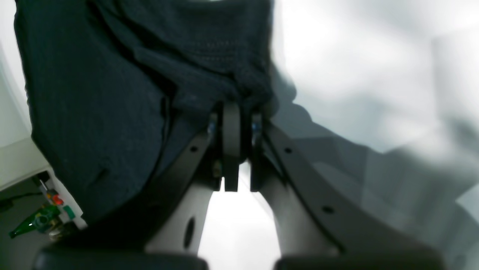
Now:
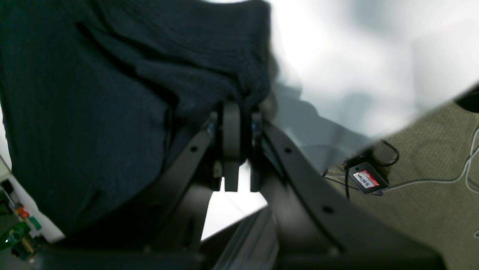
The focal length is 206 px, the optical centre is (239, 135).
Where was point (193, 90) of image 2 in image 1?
moved
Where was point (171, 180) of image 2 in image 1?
on the gripper
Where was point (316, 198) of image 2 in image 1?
on the gripper
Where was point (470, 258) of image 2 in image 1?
out of view
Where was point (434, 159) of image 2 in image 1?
out of view
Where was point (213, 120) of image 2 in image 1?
on the gripper
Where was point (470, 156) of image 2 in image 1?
out of view
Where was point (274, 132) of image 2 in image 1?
on the gripper
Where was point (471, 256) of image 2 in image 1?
out of view
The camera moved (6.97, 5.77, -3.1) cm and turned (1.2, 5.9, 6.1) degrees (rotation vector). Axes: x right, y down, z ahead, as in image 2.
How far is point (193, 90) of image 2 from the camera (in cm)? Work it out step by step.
Same point in image 1: it moved, so can't triangulate
Depth ≈ 14.2 cm
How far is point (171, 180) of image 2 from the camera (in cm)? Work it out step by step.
Same point in image 1: it moves with the camera, so can't triangulate
Depth ≈ 6.9 cm
